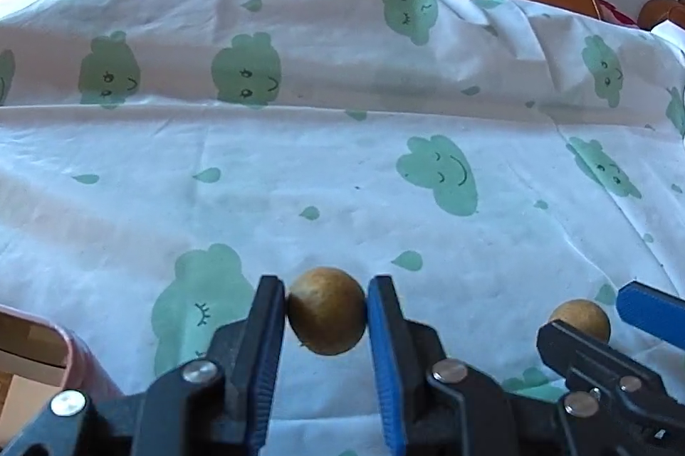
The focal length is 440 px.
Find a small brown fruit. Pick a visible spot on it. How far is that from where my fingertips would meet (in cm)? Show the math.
Where the fingertips would meet: pixel (324, 292), depth ≈ 13.1 cm
Small brown fruit: pixel (327, 301), depth ≈ 11.9 cm
Forward = object depth − fingertip depth = 11.9 − 13.1 = -1.2 cm
Right of the fingertips ≈ 0.1 cm
Down from the fingertips ≈ -0.1 cm
Total distance = √(forward² + right² + down²) = √((-1.2)² + 0.1² + (-0.1)²) = 1.2 cm
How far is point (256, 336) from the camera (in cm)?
9.0
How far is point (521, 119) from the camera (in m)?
0.284
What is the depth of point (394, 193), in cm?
21.6
